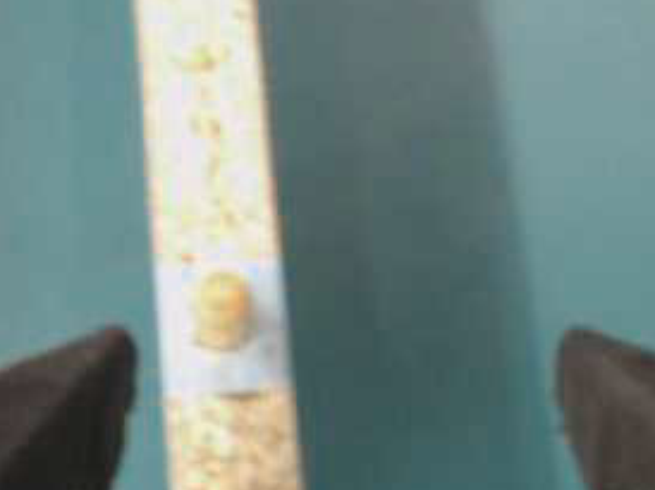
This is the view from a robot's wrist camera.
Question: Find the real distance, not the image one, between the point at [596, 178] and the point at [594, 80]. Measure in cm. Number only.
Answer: 2.1

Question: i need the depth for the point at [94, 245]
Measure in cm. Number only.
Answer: 28.1

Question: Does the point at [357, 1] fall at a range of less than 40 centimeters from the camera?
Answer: Yes.

